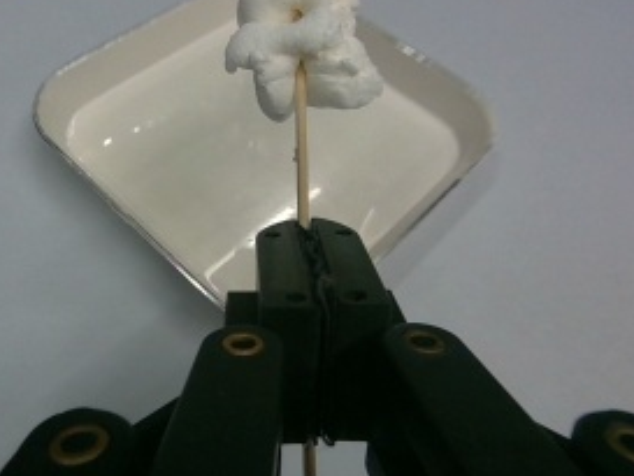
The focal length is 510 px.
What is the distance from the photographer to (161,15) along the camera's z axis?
0.23 meters

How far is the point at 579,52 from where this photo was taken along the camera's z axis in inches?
11.45

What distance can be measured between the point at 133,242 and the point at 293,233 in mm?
102

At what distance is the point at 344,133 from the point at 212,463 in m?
0.20

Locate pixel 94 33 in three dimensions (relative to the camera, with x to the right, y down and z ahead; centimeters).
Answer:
(-11.3, -10.4, 24.5)

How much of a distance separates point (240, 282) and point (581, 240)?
5.62 inches

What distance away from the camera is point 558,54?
28.7 cm

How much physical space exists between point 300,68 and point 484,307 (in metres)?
0.13

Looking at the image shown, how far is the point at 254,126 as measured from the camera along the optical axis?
0.741ft

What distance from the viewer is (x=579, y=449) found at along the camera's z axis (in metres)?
0.06

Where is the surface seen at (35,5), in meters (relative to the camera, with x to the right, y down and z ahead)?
(-0.148, -0.123, 0.250)

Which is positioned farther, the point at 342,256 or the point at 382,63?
the point at 382,63

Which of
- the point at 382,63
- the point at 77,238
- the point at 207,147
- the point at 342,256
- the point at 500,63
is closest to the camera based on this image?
the point at 342,256

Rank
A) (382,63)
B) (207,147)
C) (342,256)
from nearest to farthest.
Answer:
(342,256) < (207,147) < (382,63)

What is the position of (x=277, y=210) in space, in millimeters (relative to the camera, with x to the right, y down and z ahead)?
(-17, -11, 204)

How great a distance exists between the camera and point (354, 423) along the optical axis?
8.3 centimetres

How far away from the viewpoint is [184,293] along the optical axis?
180 millimetres

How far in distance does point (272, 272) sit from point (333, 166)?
13.7 centimetres

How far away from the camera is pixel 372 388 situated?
80mm

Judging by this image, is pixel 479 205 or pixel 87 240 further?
pixel 479 205

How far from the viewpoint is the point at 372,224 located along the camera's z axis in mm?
208

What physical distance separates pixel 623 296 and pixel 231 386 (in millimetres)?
196
